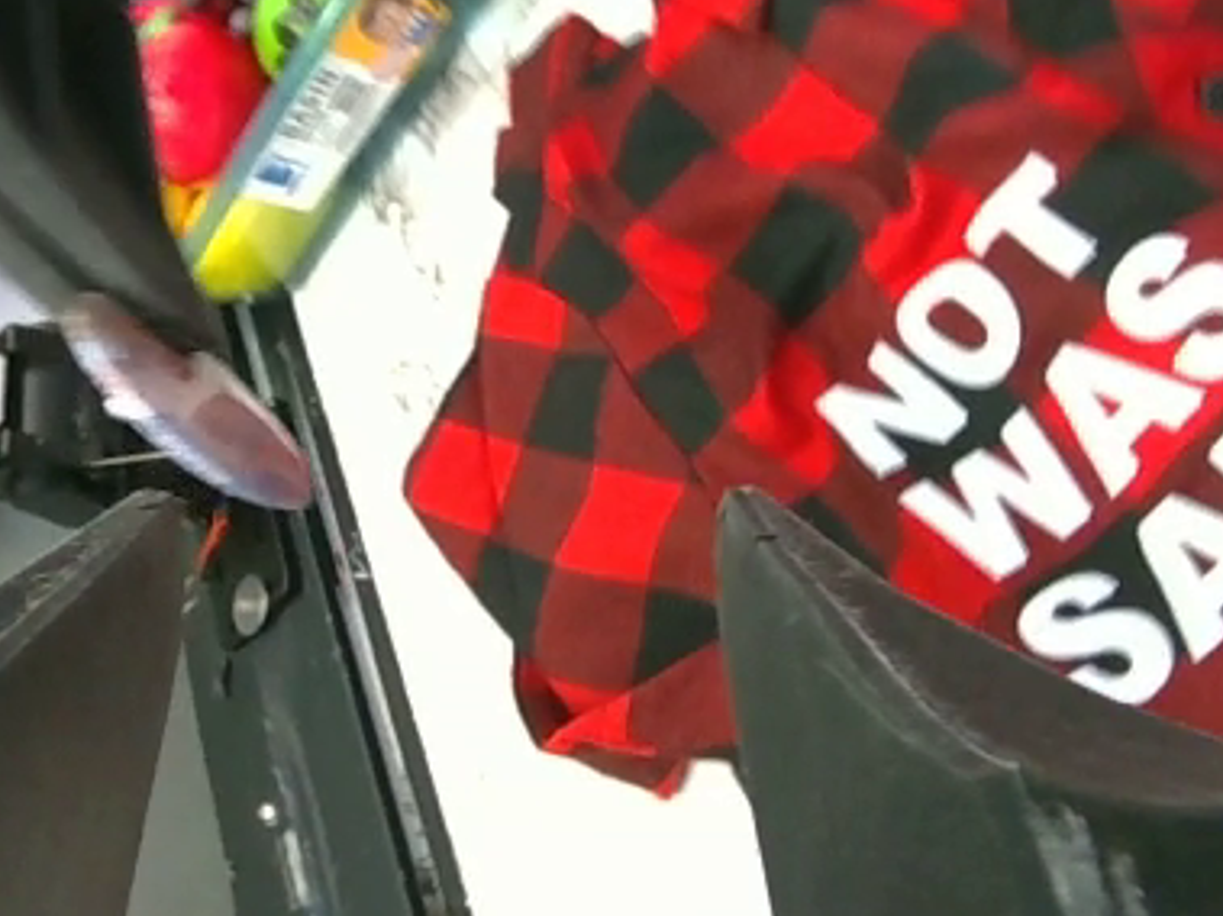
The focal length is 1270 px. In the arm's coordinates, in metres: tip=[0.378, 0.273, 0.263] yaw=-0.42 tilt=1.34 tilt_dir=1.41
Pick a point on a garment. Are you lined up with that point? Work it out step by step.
Garment: at (1040, 211)
Spot straight below the gripper: (1194, 649)
Error right in the picture ≈ -0.019 m
Error up in the picture ≈ 0.121 m
Picture right, in the arm's axes = (cos(yaw), sin(yaw)) = (cos(-0.42), sin(-0.42)) = (0.913, -0.408)
Picture up, in the arm's axes = (-sin(yaw), cos(yaw)) = (0.408, 0.913)
Move = error right × picture right + error up × picture up = -0.019 × (0.913, -0.408) + 0.121 × (0.408, 0.913) = (0.032, 0.118) m
Goal = tip + move = (0.378, 0.273) + (0.032, 0.118) = (0.410, 0.391) m
Distance to move = √(0.032² + 0.118²) = 0.122 m
Lined up (within 0.02 m)? 0.122 ≥ 0.02, so no
